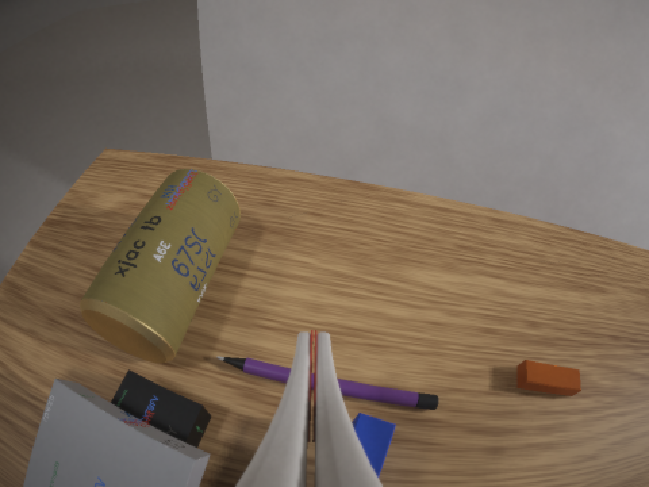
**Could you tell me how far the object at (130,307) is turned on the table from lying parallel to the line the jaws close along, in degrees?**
78 degrees

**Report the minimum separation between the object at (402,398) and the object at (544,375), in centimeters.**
6.6 cm

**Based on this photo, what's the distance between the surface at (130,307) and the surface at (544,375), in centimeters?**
26.7 cm

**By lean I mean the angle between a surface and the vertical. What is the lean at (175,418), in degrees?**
90 degrees

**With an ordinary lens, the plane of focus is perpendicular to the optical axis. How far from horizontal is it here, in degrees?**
41 degrees

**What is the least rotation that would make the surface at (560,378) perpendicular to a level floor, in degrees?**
90 degrees

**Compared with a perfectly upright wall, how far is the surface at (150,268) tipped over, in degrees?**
67 degrees

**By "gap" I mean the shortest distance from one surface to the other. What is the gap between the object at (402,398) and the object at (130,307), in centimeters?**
2.4 cm

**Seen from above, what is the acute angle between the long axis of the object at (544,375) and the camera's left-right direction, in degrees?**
15 degrees

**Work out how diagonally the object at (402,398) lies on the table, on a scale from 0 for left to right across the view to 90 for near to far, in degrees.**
11 degrees

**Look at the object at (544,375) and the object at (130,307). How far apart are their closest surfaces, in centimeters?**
22.4 cm

